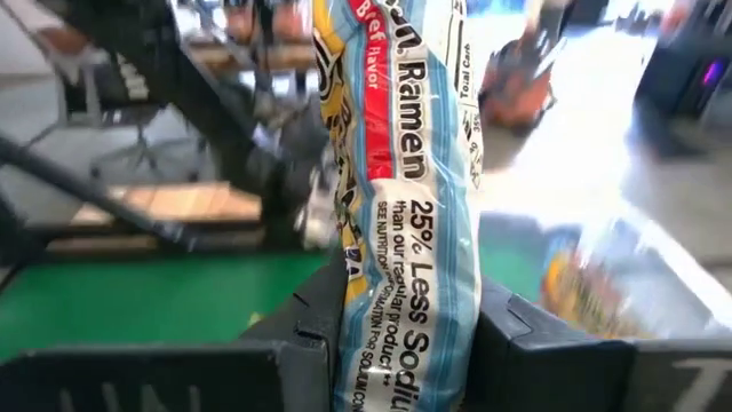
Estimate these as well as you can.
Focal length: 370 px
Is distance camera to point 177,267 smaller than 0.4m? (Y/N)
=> N
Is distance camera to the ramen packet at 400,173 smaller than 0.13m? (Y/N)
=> Y
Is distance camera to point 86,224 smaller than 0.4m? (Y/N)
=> N
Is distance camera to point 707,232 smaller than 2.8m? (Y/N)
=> Y
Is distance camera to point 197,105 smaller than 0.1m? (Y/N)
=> N
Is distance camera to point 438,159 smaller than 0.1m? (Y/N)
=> Y
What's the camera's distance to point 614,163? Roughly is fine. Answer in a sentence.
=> Along the camera's viewing axis, point 614,163 is 2.25m out.
